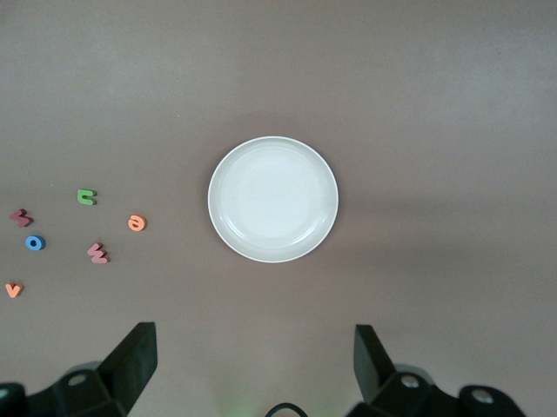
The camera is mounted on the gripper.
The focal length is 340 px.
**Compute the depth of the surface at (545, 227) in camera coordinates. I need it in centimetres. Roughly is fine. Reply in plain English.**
The surface at (545, 227) has a depth from the camera of 56cm.

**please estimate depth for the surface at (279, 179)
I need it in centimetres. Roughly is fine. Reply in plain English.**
The camera sees the surface at (279, 179) at a depth of 53cm.

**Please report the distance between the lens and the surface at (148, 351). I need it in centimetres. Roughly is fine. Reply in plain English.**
Looking through the camera, the surface at (148, 351) is about 14cm away.

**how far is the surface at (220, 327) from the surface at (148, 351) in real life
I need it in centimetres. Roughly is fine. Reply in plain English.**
The 3D distance between the surface at (148, 351) and the surface at (220, 327) comes to 48cm.

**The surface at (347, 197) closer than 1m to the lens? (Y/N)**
Y

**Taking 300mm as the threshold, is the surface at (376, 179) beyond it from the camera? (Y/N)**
Y

